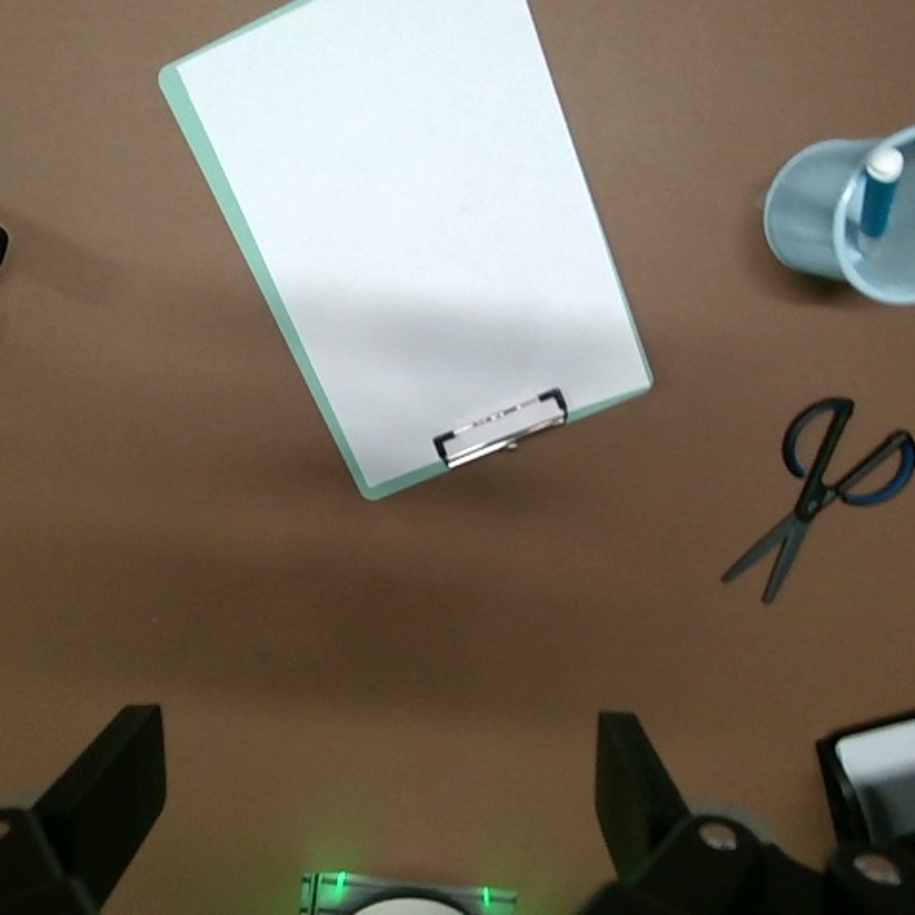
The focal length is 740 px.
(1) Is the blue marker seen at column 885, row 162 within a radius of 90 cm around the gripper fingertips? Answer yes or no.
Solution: Yes.
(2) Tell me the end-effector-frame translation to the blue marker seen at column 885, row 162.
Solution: 23.3 cm right, 18.2 cm up, 21.4 cm forward.
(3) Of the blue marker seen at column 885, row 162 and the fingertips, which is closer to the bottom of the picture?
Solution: The fingertips.
